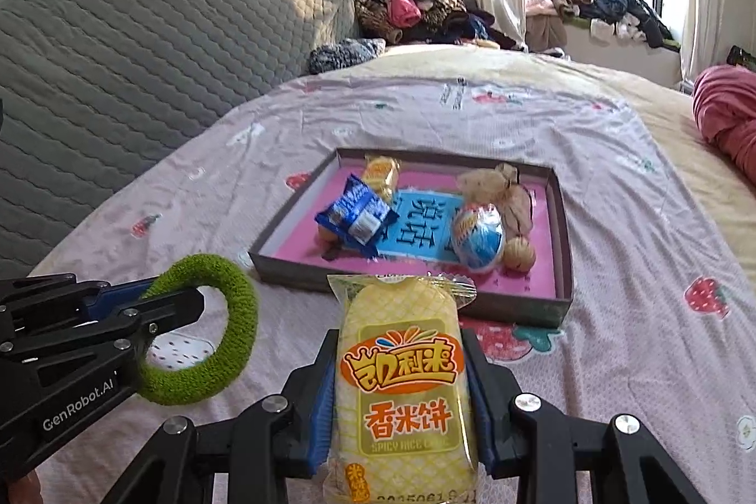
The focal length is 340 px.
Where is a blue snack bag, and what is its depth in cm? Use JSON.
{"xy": [357, 216], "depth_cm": 32.9}
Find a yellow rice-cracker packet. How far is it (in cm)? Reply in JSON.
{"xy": [404, 444], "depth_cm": 7.7}
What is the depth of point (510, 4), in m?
1.836
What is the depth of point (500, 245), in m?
0.282
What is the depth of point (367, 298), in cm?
10.7
